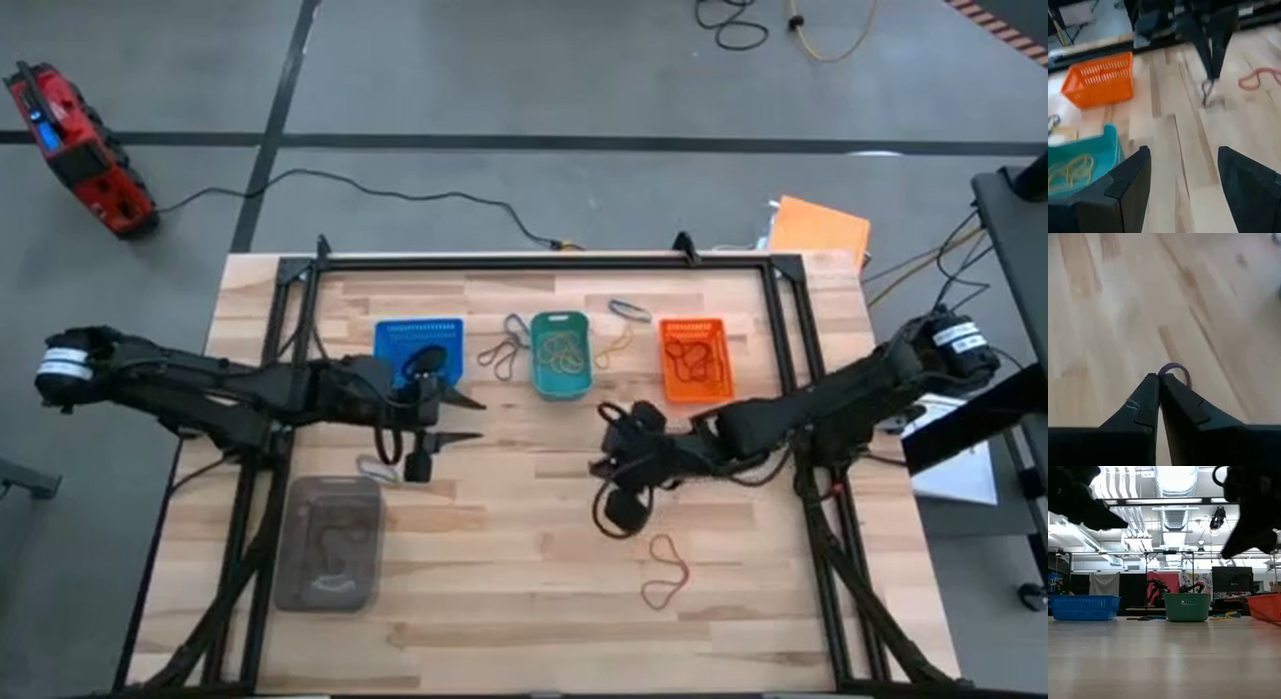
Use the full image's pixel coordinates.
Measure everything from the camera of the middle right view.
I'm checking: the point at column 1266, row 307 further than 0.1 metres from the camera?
Yes.
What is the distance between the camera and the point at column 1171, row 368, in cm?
22.2
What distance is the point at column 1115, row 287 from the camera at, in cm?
26.8
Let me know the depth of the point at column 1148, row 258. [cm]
28.0
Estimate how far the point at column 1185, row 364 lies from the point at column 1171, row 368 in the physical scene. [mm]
15
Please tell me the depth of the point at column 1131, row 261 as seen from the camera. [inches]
11.1
